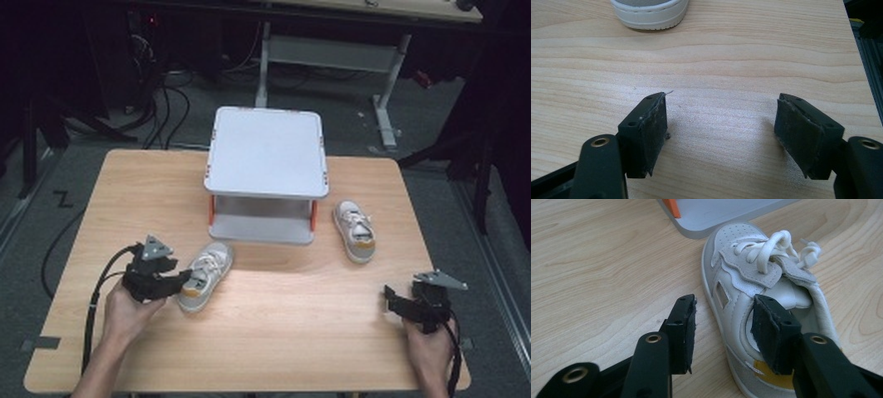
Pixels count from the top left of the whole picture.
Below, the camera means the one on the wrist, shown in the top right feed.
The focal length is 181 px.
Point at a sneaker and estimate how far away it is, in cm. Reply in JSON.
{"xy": [649, 14], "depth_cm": 12.7}
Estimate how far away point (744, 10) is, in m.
0.159
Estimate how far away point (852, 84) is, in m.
0.122
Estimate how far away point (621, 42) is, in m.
0.139
